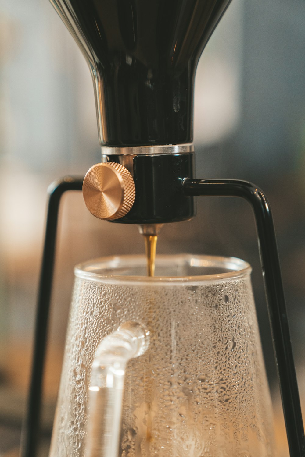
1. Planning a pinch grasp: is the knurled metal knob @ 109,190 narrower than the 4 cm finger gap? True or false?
True
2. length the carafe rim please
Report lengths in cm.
8.9 cm
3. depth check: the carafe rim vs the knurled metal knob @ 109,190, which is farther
The carafe rim
